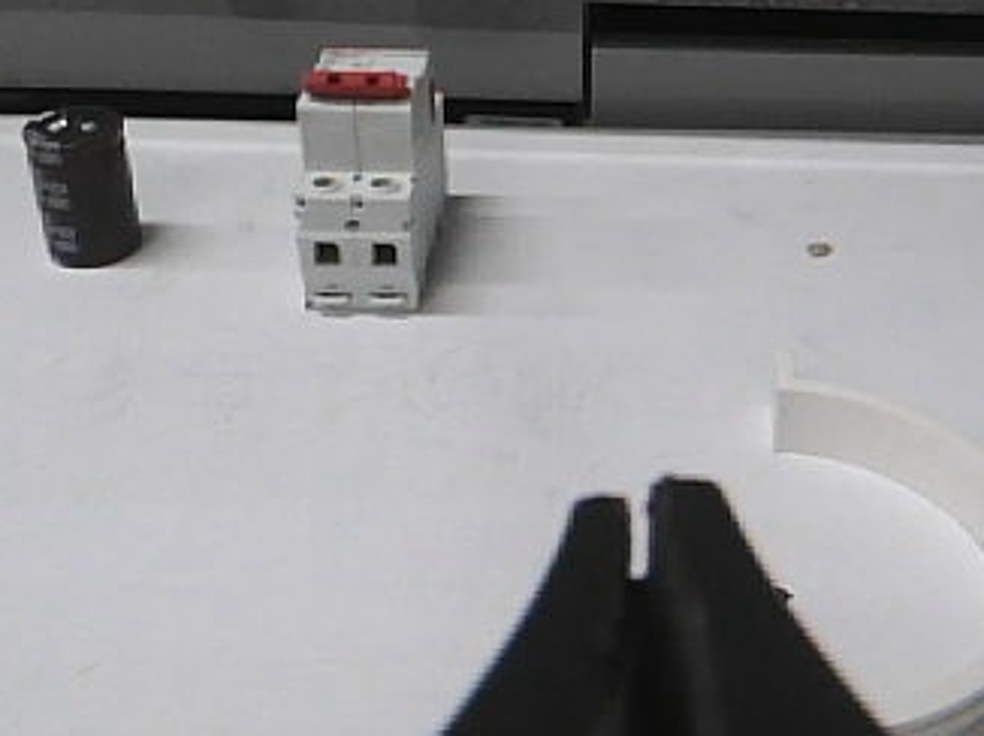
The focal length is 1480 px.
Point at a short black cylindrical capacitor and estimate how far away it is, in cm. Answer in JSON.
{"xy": [76, 143], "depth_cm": 47.0}
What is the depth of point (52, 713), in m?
0.328
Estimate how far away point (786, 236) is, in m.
0.516
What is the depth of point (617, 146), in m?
0.574
